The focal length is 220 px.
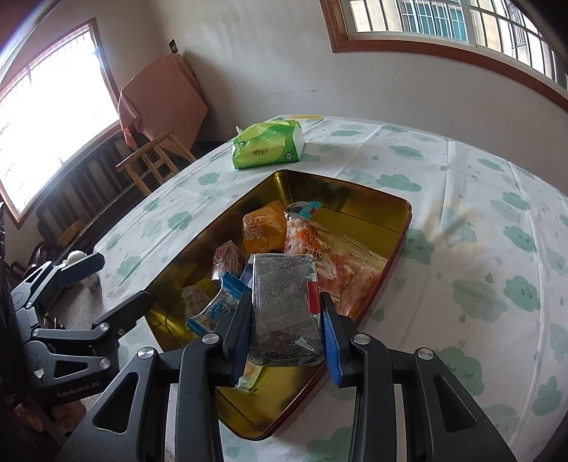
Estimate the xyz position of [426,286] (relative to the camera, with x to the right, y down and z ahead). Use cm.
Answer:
(13.6, 4.4, 17.6)

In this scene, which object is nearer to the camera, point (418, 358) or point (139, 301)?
point (418, 358)

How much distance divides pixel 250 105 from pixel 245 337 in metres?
1.89

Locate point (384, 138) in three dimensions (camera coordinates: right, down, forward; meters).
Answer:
(0.215, -0.222, 0.399)

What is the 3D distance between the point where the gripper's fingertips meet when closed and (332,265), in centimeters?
6.5

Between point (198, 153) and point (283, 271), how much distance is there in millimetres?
2610

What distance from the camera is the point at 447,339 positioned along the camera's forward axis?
135 mm

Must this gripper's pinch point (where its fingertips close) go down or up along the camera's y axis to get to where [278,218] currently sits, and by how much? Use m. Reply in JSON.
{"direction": "up", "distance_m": 0.061}

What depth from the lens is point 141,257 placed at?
0.31m

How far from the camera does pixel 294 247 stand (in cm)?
17.9

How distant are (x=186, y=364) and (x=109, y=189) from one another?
9.187 feet

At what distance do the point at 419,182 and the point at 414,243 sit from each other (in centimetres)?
13.1

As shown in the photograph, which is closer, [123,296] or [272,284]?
[272,284]

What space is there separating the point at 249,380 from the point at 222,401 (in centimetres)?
4.0

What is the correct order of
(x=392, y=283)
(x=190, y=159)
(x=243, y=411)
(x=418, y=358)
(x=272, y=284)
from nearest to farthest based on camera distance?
(x=418, y=358), (x=272, y=284), (x=243, y=411), (x=392, y=283), (x=190, y=159)

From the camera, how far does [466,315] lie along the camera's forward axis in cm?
14.2

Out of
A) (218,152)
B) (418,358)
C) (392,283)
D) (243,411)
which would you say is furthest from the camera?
(218,152)

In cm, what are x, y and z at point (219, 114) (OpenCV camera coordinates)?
(-67.3, -128.6, 188.9)

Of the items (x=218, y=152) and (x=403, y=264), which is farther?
(x=218, y=152)

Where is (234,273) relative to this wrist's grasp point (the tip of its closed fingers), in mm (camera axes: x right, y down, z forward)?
(-50, -6, 75)

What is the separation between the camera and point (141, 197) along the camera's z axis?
5.959 feet

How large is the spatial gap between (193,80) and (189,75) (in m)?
0.07

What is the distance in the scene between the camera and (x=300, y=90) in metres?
1.19

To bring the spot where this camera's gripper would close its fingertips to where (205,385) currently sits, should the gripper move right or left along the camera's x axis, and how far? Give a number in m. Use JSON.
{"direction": "left", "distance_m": 0.026}

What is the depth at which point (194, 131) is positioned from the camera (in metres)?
1.86

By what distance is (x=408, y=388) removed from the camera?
60 mm

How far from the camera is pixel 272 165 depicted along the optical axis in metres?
0.40
